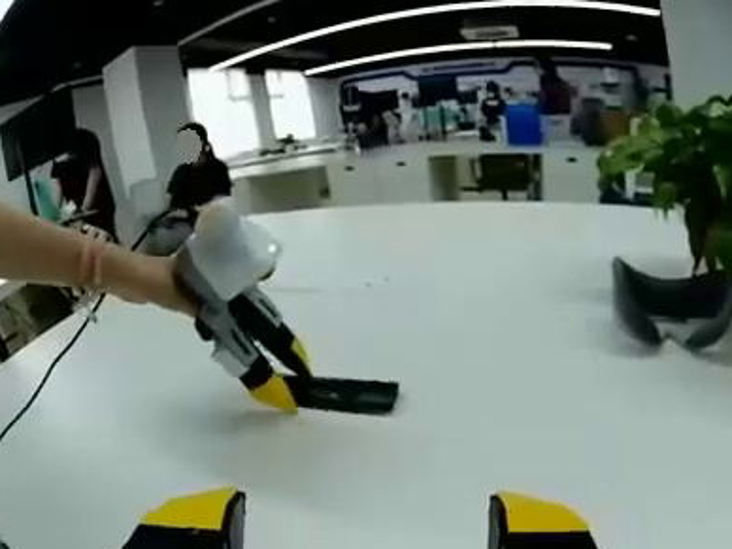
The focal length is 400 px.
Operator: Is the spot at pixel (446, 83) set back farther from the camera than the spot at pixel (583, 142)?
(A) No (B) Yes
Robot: B
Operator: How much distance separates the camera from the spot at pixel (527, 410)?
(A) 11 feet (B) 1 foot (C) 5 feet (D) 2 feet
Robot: B
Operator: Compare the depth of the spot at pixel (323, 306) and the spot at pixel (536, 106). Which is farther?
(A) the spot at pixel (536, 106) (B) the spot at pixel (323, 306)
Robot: A
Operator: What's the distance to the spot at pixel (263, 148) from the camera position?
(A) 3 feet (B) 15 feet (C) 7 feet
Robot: B
